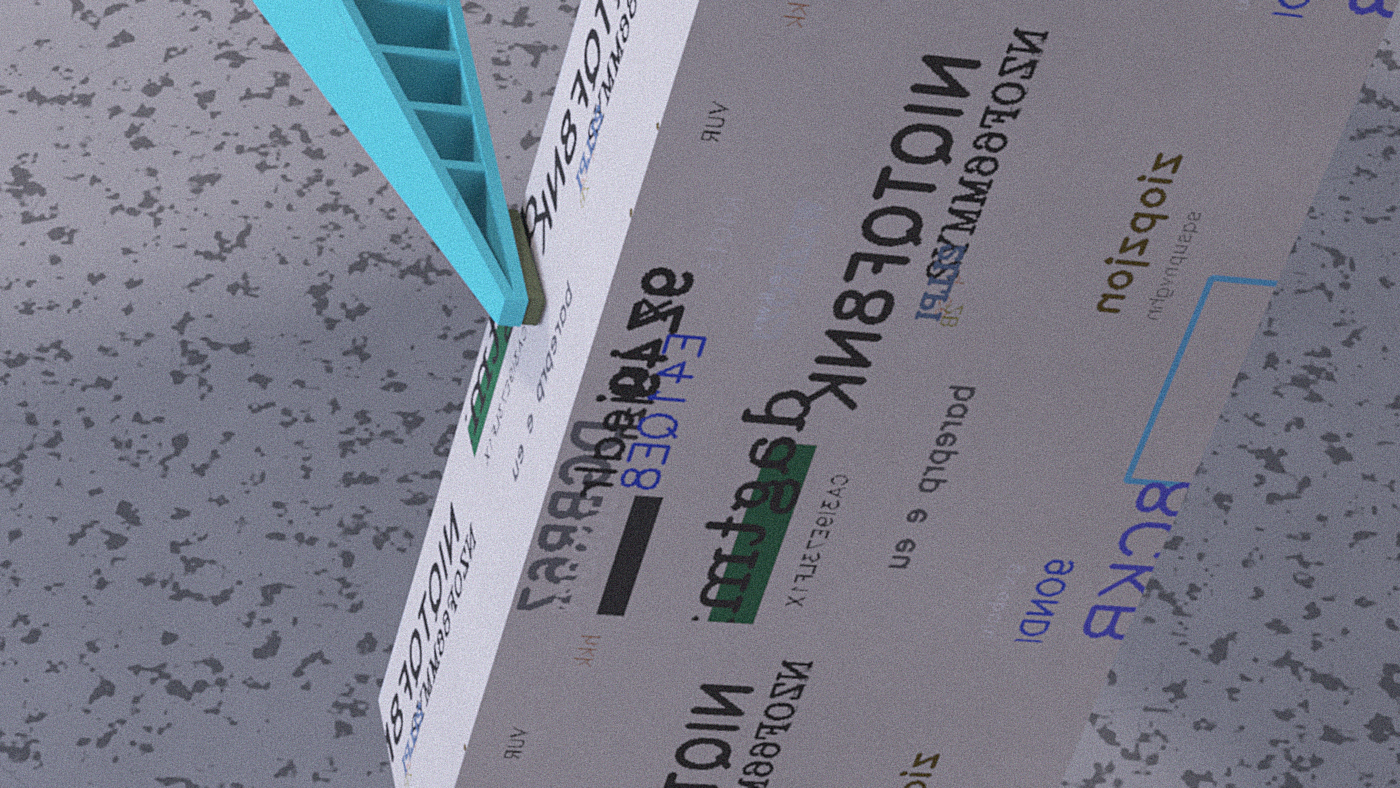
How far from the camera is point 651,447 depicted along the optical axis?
20.12 inches

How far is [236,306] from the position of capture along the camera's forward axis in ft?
2.59

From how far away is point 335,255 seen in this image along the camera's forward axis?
79.9cm

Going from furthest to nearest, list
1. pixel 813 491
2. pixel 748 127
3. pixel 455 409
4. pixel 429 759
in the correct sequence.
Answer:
pixel 455 409
pixel 429 759
pixel 813 491
pixel 748 127

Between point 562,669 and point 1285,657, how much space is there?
0.767 ft

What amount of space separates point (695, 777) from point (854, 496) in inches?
2.01

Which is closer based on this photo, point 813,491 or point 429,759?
point 813,491

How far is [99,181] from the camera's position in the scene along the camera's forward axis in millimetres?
812

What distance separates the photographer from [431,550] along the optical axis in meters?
0.56

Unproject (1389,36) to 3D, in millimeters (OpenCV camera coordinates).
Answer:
(140, -73, 841)

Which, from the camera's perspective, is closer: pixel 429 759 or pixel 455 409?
pixel 429 759

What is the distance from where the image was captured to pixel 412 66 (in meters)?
0.55

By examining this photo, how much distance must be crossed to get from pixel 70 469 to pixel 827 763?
0.25 m

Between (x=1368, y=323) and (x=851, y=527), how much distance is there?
0.28m

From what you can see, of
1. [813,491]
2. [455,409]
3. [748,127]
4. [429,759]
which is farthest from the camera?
[455,409]

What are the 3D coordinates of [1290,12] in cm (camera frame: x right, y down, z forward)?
(6.9, -4.5, 48.6)

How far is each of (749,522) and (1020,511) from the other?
0.117ft

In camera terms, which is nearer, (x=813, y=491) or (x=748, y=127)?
(x=748, y=127)

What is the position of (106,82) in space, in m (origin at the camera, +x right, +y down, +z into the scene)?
(-0.119, -0.063, 0.831)

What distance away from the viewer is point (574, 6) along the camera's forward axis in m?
0.85

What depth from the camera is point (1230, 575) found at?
0.74 metres

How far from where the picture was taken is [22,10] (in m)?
0.85

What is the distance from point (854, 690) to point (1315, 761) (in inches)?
7.60
